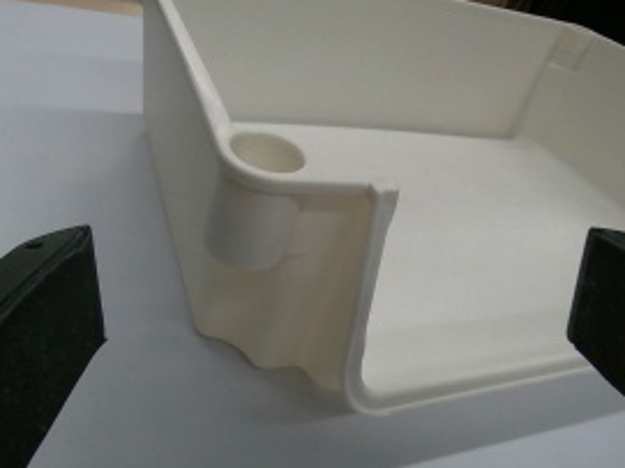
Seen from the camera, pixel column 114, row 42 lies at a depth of 0.330 metres.
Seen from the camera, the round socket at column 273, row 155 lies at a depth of 0.105 metres.
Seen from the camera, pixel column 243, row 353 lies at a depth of 0.166 metres.
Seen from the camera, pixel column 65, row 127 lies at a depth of 0.241 metres.
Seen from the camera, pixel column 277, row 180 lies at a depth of 0.095 metres.
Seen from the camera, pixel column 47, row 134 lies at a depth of 0.233 metres.
